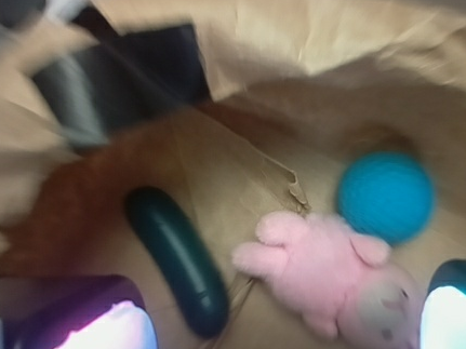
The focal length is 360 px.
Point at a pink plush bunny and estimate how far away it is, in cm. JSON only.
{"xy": [335, 276], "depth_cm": 13.8}
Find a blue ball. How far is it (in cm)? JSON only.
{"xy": [384, 193], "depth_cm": 14.2}
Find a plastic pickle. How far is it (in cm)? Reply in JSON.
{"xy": [177, 260], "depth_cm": 15.1}
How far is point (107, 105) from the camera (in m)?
0.081
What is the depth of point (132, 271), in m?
0.168
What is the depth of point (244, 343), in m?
0.161
